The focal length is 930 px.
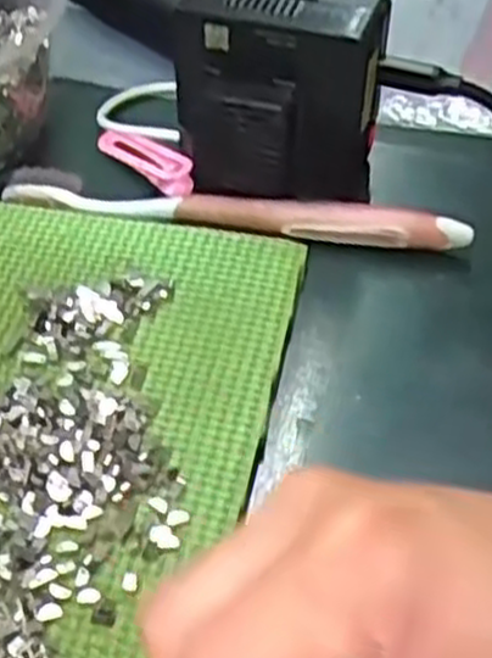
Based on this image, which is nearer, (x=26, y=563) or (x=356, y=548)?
(x=356, y=548)

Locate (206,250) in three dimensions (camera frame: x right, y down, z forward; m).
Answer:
(-0.016, -0.030, 0.362)

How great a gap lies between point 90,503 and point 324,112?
0.188m

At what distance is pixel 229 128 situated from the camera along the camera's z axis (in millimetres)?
380

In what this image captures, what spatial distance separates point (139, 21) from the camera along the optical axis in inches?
19.28

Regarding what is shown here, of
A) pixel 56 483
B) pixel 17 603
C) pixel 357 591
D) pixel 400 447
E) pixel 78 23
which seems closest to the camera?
pixel 357 591

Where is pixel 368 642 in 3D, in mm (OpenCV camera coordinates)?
(23, 58, 168)

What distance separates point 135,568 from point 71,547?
21mm

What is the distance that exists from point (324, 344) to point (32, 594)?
144 mm

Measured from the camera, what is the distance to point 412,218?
36.5 centimetres

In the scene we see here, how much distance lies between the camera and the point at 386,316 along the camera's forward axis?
1.162ft

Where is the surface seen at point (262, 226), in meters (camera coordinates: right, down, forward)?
(0.006, -0.040, 0.376)

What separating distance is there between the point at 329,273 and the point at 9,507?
0.159 metres

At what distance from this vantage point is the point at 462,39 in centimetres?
51.3

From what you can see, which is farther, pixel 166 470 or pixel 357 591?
pixel 166 470

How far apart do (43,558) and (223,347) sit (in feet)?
0.336

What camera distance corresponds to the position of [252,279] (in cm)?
35.2

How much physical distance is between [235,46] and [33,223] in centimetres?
10.4

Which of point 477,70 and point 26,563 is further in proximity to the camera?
point 477,70

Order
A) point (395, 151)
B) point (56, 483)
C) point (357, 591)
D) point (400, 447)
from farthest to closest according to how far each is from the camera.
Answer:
point (395, 151)
point (400, 447)
point (56, 483)
point (357, 591)

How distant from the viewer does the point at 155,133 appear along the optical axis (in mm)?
413

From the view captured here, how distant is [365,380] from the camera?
0.332 metres

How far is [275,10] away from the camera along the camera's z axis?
0.368 m
